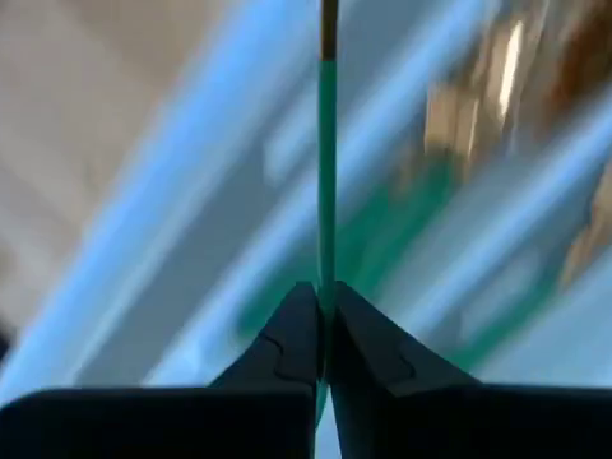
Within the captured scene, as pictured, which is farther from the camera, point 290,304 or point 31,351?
point 31,351

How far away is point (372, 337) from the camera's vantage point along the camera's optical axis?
2.90 inches

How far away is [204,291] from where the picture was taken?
0.21 metres

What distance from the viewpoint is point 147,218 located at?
179 mm

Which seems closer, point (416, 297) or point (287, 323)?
point (287, 323)

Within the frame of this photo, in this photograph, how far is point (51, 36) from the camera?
0.21 meters

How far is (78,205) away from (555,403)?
0.24m

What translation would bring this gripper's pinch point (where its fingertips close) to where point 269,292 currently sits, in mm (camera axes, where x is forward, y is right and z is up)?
(84, -22, -11)

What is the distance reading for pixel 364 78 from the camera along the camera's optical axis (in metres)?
0.18

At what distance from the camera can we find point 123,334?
22.9cm

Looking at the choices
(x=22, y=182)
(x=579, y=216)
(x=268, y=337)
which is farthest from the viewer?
(x=22, y=182)

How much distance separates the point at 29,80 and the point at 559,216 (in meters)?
0.27

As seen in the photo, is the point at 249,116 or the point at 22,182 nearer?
the point at 249,116

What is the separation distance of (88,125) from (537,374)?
0.828 ft

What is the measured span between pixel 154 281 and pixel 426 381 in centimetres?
18.8

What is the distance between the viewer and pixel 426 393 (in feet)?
0.17

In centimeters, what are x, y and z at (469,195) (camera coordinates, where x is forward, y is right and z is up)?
(16.6, 6.4, 1.3)

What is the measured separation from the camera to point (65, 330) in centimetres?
19.0

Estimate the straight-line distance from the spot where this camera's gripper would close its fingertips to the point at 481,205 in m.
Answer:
0.09

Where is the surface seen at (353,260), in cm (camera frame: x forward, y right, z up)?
(19.0, 2.1, -1.4)

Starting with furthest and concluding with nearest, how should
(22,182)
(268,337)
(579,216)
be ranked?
(22,182) → (579,216) → (268,337)

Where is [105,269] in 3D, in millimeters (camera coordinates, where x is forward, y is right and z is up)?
(180, -90, -18)

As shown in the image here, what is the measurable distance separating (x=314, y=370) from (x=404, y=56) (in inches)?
5.89

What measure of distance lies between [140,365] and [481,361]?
179 millimetres

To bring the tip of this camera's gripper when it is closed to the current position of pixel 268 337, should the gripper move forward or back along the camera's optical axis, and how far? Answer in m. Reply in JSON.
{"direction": "back", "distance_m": 0.038}

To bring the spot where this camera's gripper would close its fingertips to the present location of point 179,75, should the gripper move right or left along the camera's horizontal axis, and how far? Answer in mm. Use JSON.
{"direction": "left", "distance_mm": 68}

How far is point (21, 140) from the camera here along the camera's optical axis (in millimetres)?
226
